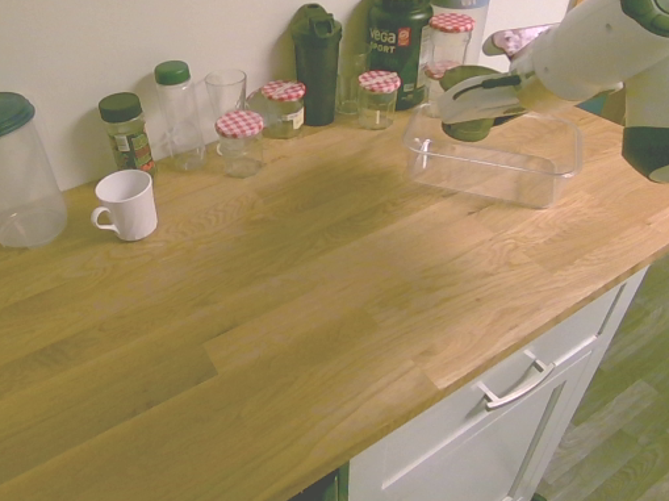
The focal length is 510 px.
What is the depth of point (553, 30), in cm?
52.9
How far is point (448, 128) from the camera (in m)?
0.74
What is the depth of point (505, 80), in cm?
57.6
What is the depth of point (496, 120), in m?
0.75
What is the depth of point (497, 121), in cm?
74.9
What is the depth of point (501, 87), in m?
0.59
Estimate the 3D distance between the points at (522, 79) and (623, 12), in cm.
13.4
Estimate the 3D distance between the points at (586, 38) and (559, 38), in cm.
3.5
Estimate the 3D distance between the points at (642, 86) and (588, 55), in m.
0.07
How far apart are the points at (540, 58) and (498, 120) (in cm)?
21.3
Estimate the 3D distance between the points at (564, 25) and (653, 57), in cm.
8.4
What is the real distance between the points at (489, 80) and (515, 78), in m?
0.03
